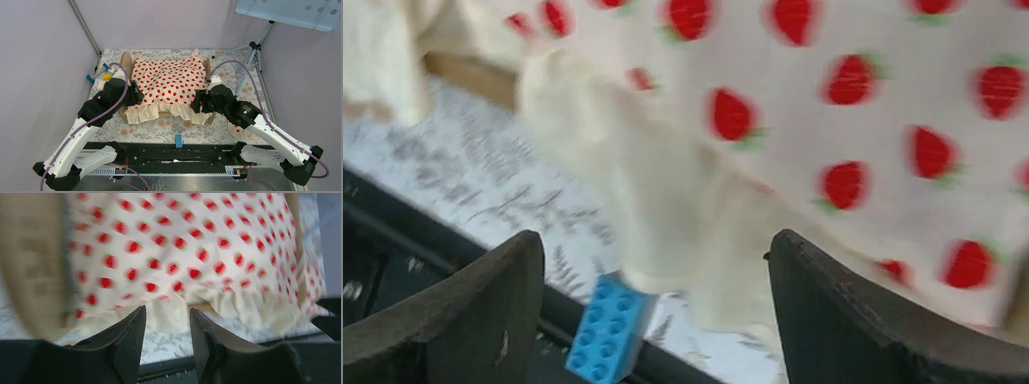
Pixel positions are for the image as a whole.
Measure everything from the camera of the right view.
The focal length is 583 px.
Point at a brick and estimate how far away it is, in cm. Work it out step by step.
Pixel: (609, 330)
Edges: (579, 320), (640, 342)
Size in the image = sqrt((640 - 579)**2 + (342 - 320)**2) = 65 px
Actual size ~ 4.1 cm
Distance = focal length * actual size / size in the image = 583 * 4.1 / 65 = 36.8 cm
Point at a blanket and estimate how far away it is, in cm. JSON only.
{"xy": [837, 18], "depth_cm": 18.7}
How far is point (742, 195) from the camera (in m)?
0.21
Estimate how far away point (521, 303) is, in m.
0.12
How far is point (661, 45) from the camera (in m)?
0.20
